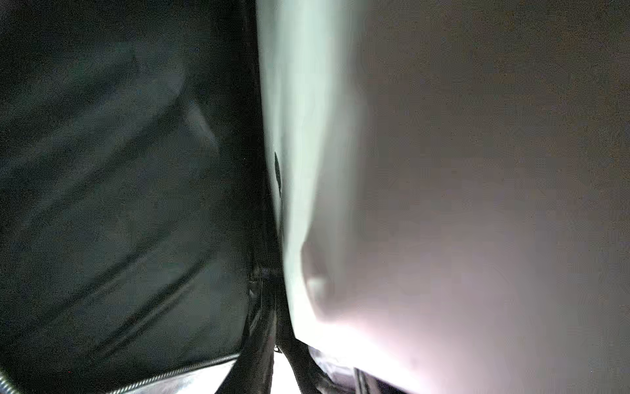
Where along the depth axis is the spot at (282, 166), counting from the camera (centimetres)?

Estimated at 12.1 centimetres.

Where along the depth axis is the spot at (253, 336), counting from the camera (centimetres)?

Estimated at 7.7 centimetres.

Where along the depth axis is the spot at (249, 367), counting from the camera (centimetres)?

Estimated at 6.4 centimetres.

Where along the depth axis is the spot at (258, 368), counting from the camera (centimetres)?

Estimated at 6.6 centimetres.

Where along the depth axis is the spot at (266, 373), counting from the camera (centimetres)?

Estimated at 7.6 centimetres.

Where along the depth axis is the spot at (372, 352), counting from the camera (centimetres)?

Estimated at 7.0 centimetres.

